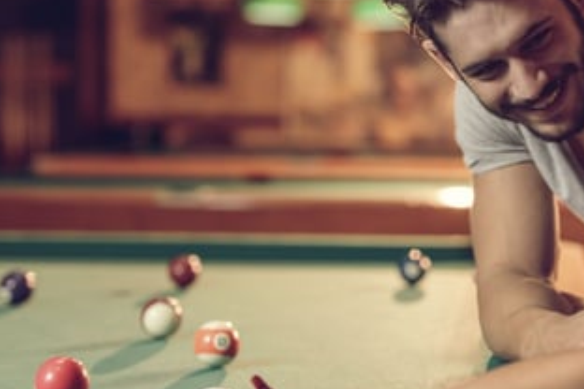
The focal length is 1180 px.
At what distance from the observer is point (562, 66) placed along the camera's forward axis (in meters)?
1.78

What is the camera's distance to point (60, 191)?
15.9 feet

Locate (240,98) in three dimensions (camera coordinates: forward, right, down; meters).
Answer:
(10.31, -0.44, -0.83)

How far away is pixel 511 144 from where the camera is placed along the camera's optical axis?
2102 mm

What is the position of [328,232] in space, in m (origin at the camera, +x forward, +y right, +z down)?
(4.21, 0.13, 0.14)

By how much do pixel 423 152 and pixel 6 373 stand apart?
5.99 metres

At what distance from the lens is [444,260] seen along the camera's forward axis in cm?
316

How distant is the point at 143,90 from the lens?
10.5 metres

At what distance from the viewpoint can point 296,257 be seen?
3.19 metres

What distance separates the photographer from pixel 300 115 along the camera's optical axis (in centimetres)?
1018

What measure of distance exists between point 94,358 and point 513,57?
2.81 feet

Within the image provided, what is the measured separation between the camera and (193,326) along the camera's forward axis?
2.29m

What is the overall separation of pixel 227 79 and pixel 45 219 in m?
5.94

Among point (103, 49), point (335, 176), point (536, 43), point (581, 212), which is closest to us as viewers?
point (536, 43)

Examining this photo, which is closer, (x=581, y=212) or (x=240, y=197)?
(x=581, y=212)

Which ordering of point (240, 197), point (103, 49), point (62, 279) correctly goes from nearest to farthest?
point (62, 279)
point (240, 197)
point (103, 49)

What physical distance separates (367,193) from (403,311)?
91.1 inches

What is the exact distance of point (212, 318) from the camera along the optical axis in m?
2.38

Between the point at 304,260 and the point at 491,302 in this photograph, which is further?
the point at 304,260

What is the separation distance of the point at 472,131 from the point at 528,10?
0.39m

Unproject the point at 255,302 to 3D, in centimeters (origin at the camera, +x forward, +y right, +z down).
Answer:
(259, -8, 23)

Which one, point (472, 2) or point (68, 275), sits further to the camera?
point (68, 275)

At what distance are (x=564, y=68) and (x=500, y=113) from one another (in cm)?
13
